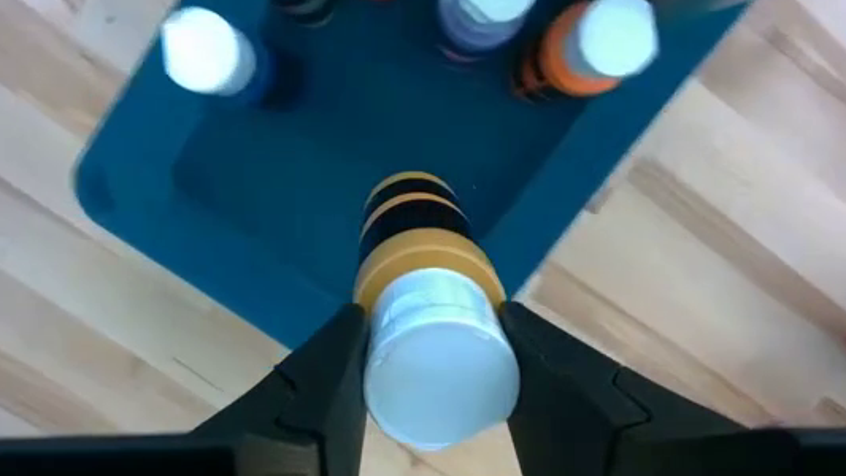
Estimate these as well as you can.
[request] How wide is the white-capped bottle at (199, 51), so I know how far to open the claw?
[reply] 2.5 cm.
[request] What length does the white-capped bottle at (199, 51) have?
[reply] 4.1 cm.
